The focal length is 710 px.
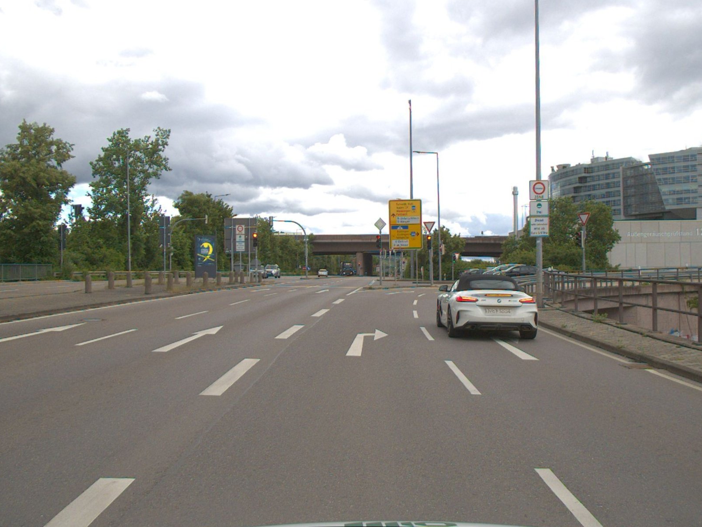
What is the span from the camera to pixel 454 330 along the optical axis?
14.8m

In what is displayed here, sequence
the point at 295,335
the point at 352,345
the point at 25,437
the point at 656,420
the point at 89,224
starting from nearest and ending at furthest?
the point at 25,437, the point at 656,420, the point at 352,345, the point at 295,335, the point at 89,224

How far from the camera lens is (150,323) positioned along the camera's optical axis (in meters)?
17.3

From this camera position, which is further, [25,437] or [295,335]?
[295,335]

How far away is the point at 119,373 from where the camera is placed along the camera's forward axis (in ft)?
31.8

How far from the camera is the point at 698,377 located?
9.83 meters

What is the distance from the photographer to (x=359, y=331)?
16.2 m

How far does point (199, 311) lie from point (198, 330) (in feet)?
19.6

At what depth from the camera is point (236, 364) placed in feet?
34.4

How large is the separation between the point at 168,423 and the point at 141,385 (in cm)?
218

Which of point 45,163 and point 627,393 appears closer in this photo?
point 627,393

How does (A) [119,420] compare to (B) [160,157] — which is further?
(B) [160,157]

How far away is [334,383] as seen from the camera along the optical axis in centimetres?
906

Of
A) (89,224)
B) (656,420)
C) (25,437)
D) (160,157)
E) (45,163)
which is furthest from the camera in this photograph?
(160,157)

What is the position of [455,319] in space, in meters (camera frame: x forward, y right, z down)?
(14.57, 2.15, 1.11)

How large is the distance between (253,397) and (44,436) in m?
2.44

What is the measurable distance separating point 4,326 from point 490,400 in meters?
12.3

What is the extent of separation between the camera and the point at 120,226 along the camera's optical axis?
68.6 meters

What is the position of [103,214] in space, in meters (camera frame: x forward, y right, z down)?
(63.27, -22.00, -4.14)

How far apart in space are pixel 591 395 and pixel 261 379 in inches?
163

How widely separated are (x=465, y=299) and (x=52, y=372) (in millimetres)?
8031

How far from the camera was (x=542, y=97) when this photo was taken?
22251 millimetres

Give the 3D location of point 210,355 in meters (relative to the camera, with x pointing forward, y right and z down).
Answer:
(11.69, -2.30, 1.44)
